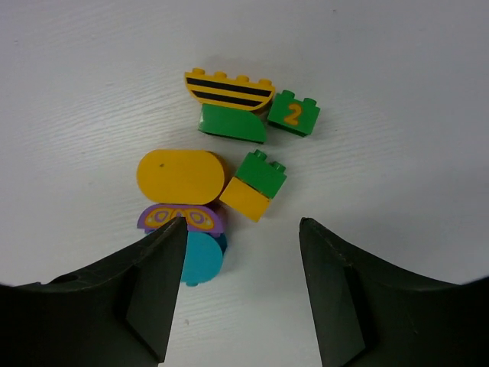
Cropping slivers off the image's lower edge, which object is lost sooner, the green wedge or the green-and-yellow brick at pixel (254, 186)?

The green-and-yellow brick

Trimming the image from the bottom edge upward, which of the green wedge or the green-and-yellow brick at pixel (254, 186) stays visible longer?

The green wedge

